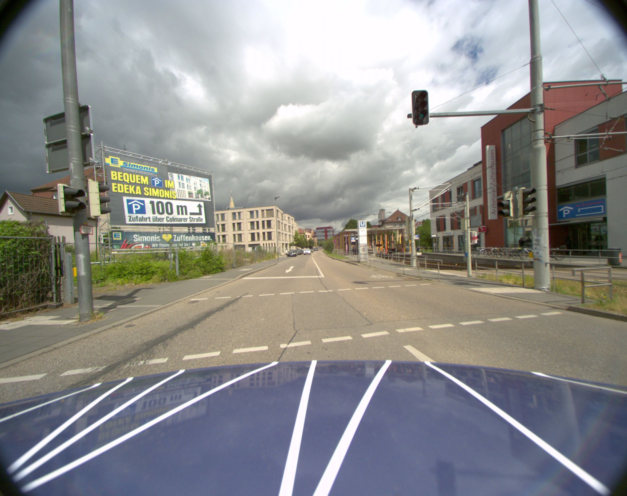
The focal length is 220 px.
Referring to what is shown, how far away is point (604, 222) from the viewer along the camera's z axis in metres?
17.9

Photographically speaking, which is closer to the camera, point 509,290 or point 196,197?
point 509,290

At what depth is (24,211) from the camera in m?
16.8

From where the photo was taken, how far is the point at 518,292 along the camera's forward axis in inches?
294

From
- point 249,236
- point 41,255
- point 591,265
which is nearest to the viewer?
point 41,255

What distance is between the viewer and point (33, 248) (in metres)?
5.79

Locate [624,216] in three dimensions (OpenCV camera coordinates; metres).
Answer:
(23.21, -2.53, 16.49)

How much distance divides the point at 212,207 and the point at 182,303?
1147cm

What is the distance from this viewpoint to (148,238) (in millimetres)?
13590

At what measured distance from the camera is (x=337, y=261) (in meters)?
26.0

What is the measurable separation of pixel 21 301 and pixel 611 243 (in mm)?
32954

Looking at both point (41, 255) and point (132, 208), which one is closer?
point (41, 255)

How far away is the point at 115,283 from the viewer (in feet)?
34.2

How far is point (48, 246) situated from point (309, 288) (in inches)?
312

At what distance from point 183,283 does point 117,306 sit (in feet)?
14.0

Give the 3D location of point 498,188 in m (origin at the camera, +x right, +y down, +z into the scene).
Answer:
(21.97, -7.43, 26.26)

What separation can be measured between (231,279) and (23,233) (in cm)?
724

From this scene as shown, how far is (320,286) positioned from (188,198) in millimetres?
11824

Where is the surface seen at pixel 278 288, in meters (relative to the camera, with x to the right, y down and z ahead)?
(-1.57, 1.62, 9.43)

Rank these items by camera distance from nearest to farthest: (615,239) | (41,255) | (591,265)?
(41,255)
(591,265)
(615,239)

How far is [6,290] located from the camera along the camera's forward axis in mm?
5265

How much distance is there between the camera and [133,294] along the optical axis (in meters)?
8.71

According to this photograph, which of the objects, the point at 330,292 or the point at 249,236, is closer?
the point at 330,292
